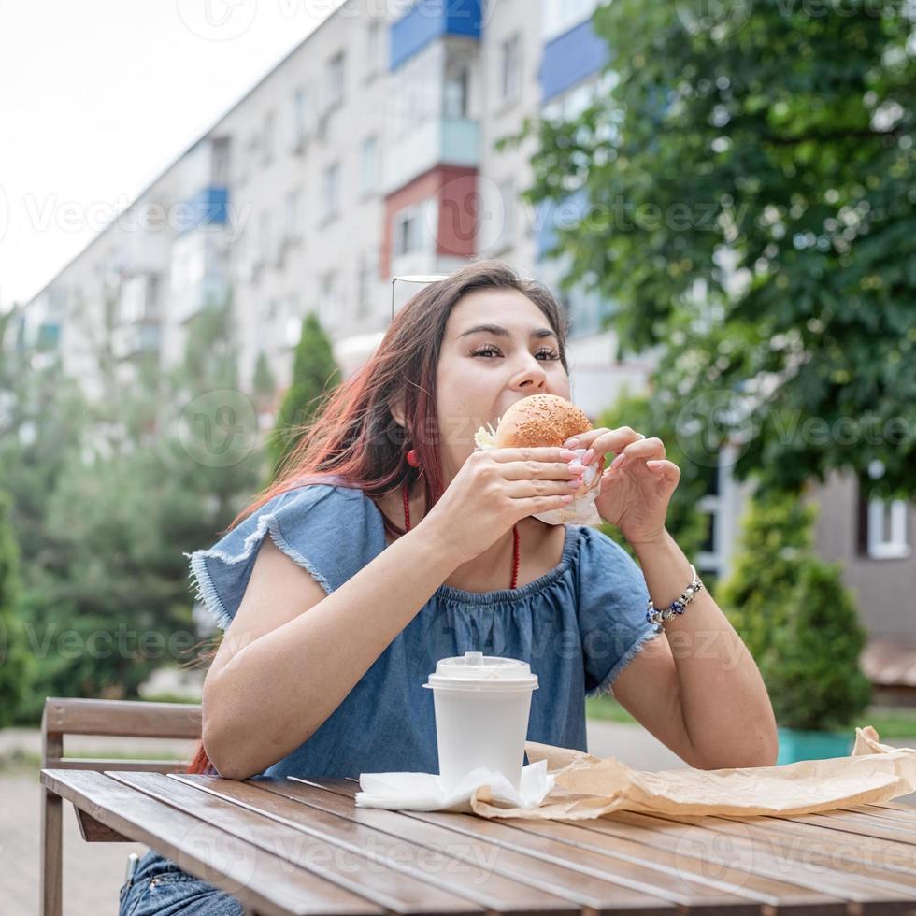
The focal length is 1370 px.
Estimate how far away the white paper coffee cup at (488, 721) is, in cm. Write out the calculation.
Endpoints: (451, 657), (451, 788)
True size ~ 18.2 cm
Apparent size = 788 - 657 = 131 px
Depth = focal length * true size / apparent size = 1370 * 18.2 / 131 = 190.3 cm
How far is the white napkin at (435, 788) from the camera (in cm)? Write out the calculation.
Endpoints: (355, 798), (553, 783)
True size ~ 27.6 cm
Apparent size = sqrt((553 - 355)**2 + (798 - 783)**2) = 199 px
Depth = focal length * true size / apparent size = 1370 * 27.6 / 199 = 190.0 cm
